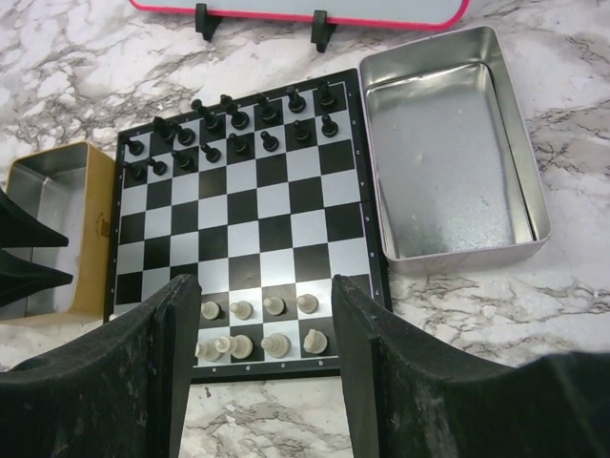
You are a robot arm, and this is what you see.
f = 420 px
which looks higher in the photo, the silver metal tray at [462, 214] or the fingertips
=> In the photo, the silver metal tray at [462, 214] appears higher than the fingertips.
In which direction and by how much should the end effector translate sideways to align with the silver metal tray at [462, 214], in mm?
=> It's 158 mm to the right.
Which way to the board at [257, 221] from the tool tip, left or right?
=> Looks like left.
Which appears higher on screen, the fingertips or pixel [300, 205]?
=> Pixel [300, 205] is higher in the photo.
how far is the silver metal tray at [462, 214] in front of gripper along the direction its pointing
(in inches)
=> 5.9 in or so.
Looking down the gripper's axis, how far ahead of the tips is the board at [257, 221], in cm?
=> 17.4 cm forward.
